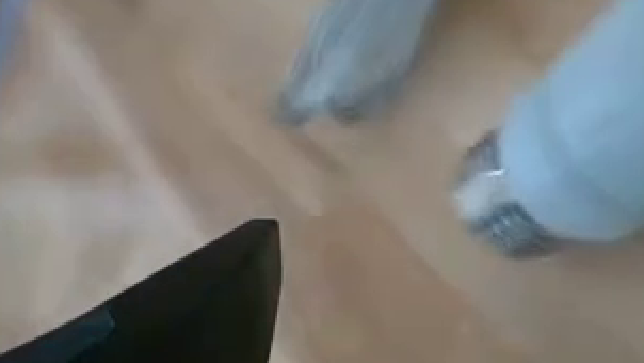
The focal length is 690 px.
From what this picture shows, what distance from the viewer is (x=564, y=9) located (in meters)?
0.14

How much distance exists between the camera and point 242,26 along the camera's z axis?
0.23 metres

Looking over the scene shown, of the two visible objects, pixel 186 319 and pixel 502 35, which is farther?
pixel 502 35

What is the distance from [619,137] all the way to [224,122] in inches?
5.80

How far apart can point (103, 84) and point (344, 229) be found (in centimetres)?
16.4

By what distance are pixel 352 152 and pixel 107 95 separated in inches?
6.04

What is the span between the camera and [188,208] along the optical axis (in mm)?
241

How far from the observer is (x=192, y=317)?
0.07 metres

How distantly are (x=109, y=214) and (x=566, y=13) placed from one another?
0.676 feet

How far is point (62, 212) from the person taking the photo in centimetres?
32.1

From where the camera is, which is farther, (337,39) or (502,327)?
(337,39)

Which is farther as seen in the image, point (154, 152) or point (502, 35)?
point (154, 152)

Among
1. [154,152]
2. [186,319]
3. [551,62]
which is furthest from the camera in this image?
[154,152]

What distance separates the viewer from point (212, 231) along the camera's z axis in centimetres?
22.9

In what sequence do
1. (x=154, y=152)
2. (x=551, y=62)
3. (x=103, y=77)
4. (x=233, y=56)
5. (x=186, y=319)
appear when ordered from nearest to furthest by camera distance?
(x=186, y=319) < (x=551, y=62) < (x=233, y=56) < (x=154, y=152) < (x=103, y=77)

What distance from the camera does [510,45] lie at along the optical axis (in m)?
0.15

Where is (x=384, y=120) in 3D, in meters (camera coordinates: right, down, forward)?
(0.016, -0.015, 0.174)

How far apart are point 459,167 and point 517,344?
0.04 m

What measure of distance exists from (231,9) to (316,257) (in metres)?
0.10

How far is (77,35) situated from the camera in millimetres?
327

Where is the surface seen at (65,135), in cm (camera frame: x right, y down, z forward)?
(-11.4, -2.1, 32.7)

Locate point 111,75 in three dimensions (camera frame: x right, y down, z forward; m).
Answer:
(-0.086, -0.044, 0.297)

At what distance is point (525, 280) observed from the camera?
0.14 m
